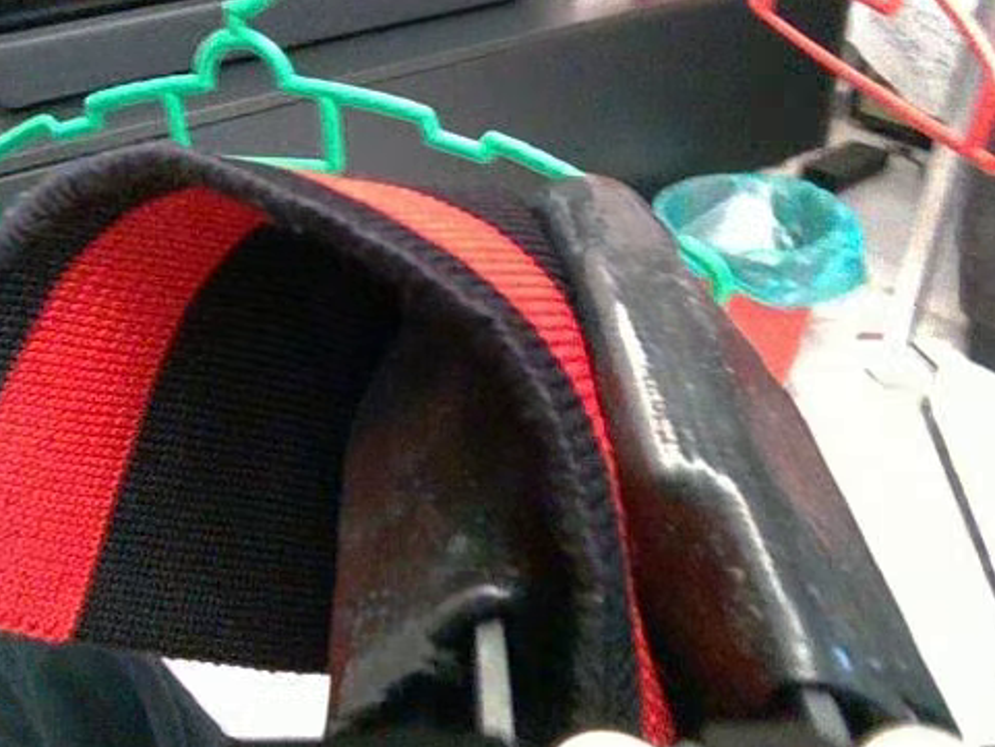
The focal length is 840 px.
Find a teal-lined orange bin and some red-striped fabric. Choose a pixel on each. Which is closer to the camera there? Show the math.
Teal-lined orange bin: at (807, 257), depth ≈ 108.3 cm
Red-striped fabric: at (50, 460), depth ≈ 7.7 cm
Depths: 7.7 < 108.3
Closer to the camera: red-striped fabric
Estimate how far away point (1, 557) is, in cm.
7.7
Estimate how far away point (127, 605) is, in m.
0.08
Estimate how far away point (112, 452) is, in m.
0.08
